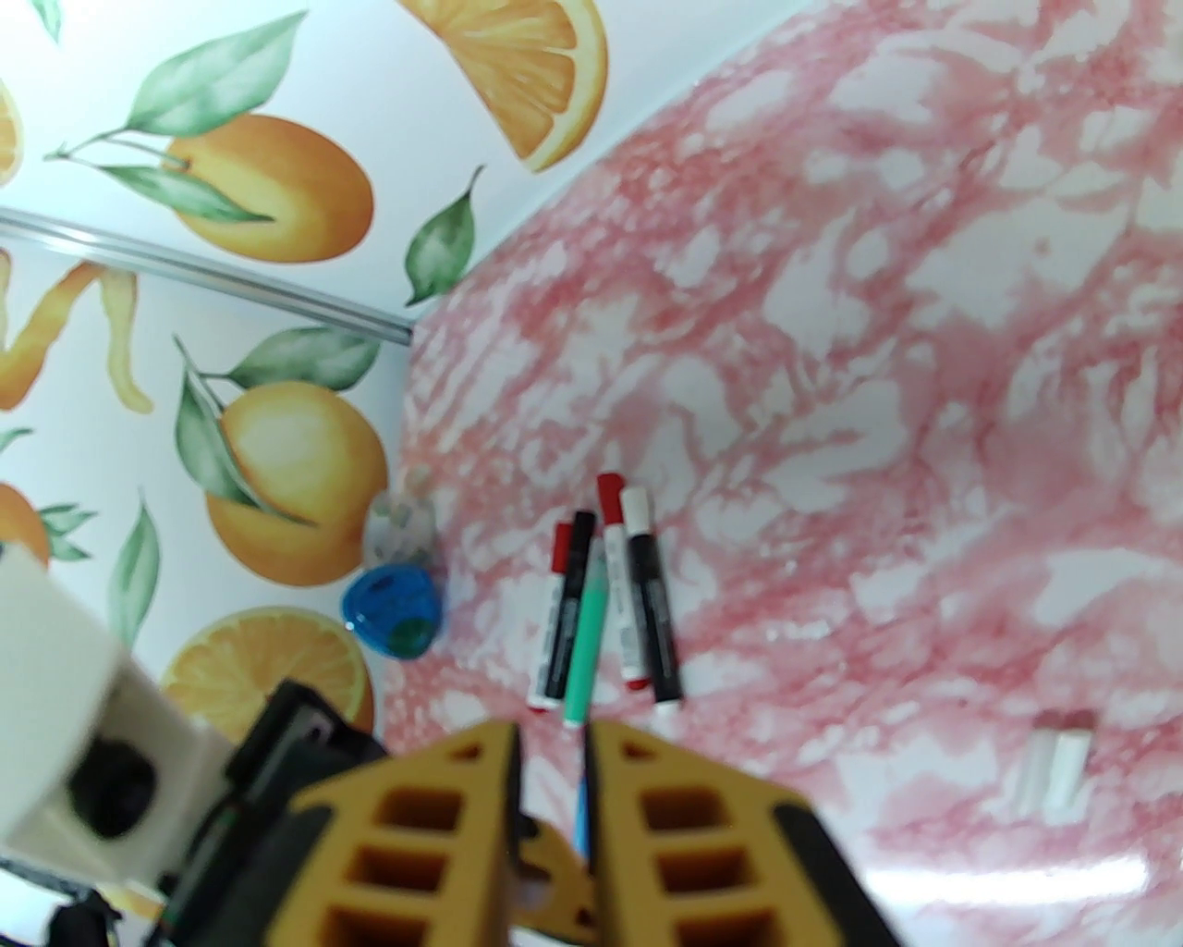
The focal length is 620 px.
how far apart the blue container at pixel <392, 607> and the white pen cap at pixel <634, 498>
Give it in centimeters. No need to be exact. 30 cm
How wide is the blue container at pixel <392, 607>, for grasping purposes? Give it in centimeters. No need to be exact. 9 cm
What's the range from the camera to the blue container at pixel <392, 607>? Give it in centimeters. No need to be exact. 57 cm
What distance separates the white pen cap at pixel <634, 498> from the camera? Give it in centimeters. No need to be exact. 39 cm
